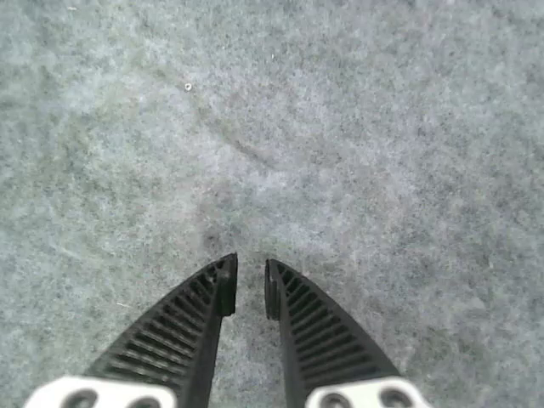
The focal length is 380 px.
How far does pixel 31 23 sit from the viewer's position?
0.485 feet

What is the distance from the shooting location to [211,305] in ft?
0.34

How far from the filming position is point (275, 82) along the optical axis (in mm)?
149

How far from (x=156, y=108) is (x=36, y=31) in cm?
5.6

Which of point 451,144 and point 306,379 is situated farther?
point 451,144

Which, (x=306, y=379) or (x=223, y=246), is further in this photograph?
(x=223, y=246)

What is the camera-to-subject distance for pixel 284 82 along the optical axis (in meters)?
0.15

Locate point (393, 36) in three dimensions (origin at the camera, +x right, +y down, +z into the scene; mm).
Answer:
(44, -66, 152)

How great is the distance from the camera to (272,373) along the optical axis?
13.6cm

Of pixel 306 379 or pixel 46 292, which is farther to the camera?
pixel 46 292

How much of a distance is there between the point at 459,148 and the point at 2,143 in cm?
17.2

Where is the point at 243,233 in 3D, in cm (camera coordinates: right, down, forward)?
(-1.4, 1.0, 14.1)

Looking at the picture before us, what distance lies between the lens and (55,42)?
0.484 ft

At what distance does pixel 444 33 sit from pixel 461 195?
0.07 meters

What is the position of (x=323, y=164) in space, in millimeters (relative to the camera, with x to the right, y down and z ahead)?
(16, -15, 145)

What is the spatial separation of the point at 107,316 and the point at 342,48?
133 millimetres

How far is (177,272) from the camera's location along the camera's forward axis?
139mm

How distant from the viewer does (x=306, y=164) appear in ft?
0.47

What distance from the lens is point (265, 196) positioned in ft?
0.47

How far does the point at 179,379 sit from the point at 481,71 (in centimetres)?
15.2

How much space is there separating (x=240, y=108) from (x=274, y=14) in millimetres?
41
